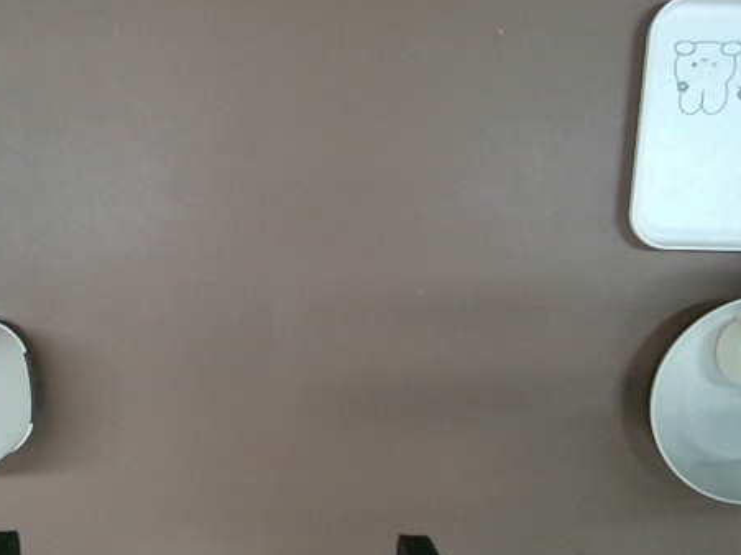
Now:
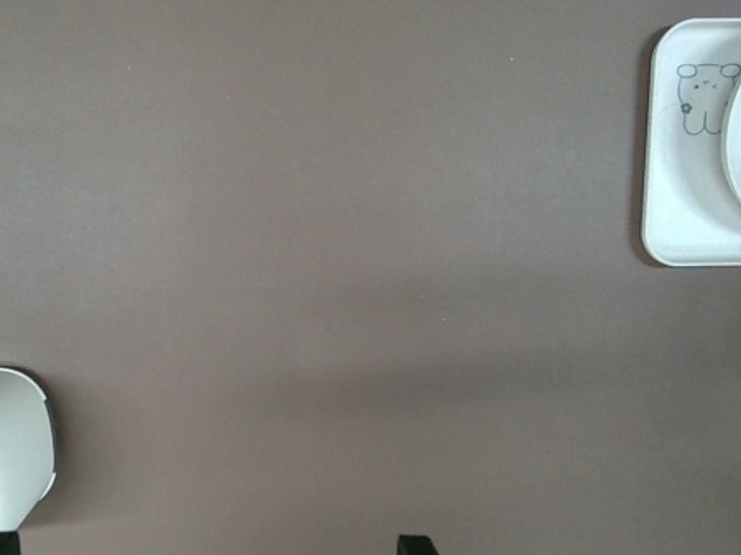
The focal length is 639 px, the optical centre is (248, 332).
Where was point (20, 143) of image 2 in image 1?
[11, 103]
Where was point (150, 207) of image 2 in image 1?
[133, 170]
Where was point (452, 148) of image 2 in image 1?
[436, 121]
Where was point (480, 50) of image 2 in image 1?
[469, 21]
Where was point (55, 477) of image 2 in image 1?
[32, 427]
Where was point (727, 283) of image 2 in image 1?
[718, 269]
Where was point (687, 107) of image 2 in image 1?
[684, 86]
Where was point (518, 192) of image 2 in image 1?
[502, 168]
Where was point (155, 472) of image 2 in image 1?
[129, 429]
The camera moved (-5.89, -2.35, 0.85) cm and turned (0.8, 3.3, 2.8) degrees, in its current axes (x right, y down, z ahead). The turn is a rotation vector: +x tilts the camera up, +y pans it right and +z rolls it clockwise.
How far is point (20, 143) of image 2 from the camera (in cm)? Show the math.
In image 1: (11, 103)
Lens distortion: small
Corrected for the turn = (11, 103) rotated by (-0.8, -3.3, -2.8) degrees = (-42, 121)
Shift in x = -42 - 20 = -62 px
Pixels from centre = -42 - 248 = -290 px
Depth = (focal length * move right - pixels from centre * move ahead) / shift = (639 * (-5.89) - (-290) * 0.85) / (-62) = (-3763.71 - (-246.5)) / (-62) = -3517.21 / (-62) = 56.7 cm
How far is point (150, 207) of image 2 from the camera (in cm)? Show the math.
In image 1: (133, 170)
Lens distortion: small
Corrected for the turn = (133, 170) rotated by (-0.8, -3.3, -2.8) degrees = (87, 184)
Shift in x = 87 - 150 = -63 px
Pixels from centre = 87 - 248 = -161 px
Depth = (focal length * move right - pixels from centre * move ahead) / shift = (639 * (-5.89) - (-161) * 0.85) / (-63) = (-3763.71 - (-136.85)) / (-63) = -3626.86 / (-63) = 57.6 cm
